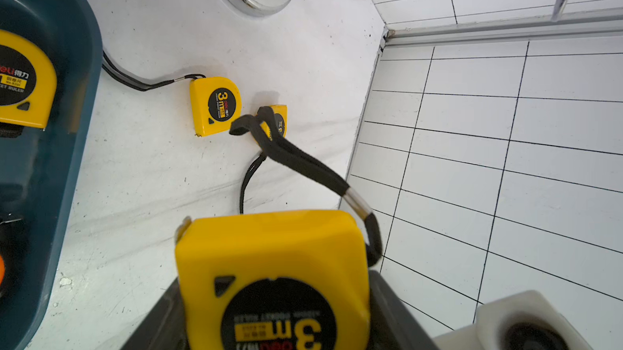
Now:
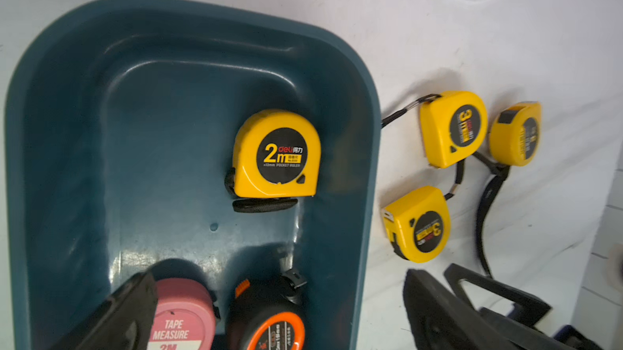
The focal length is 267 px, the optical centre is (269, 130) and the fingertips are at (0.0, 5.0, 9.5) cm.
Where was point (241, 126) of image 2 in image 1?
out of view
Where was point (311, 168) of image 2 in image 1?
[41, 98]
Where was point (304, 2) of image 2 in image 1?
out of view
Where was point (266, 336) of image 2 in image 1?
out of view
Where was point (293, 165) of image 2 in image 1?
[13, 89]
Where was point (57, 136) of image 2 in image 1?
out of view
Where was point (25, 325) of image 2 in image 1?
out of view
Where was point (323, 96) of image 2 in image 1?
[68, 35]
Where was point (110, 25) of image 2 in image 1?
out of view
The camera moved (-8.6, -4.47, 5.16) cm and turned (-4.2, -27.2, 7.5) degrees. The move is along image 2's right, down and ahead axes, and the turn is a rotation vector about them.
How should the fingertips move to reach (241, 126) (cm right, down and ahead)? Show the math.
Same point in image 1: out of view, so can't triangulate
Estimated depth ~ 17.3 cm
Right of the camera = (x - centre x) * depth / focal length = (241 - 269) * 17.3 / 267 = -1.8 cm
Down from the camera = (y - centre y) * depth / focal length = (126 - 130) * 17.3 / 267 = -0.3 cm
From the fingertips = (right, down, depth) - fingertips = (-1.8, -0.3, 17.3) - (0.0, 5.0, 9.5) = (-1.8, -5.3, 7.8) cm
Between the fingers? no
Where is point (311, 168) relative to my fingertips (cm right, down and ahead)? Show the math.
Same point in image 1: (41, 98)
Lens distortion: small
Without the rotation = (41, 98) rotated by (4.2, 27.2, -7.5) degrees = (202, 103)
Shift in x = 202 - 311 = -109 px
Pixels from centre = 202 - 269 = -67 px
Depth = (focal length * move right - pixels from centre * move ahead) / shift = (267 * (-8.6) - (-67) * 5.16) / (-109) = (-2296.2 - (-345.72)) / (-109) = -1950.48 / (-109) = 17.9 cm
Right of the camera ~ 2.9 cm
Down from the camera ~ 2.4 cm
From the fingertips = (right, down, depth) - fingertips = (2.9, 2.4, 17.9) - (0.0, 5.0, 9.5) = (2.9, -2.6, 8.4) cm
Between the fingers? no
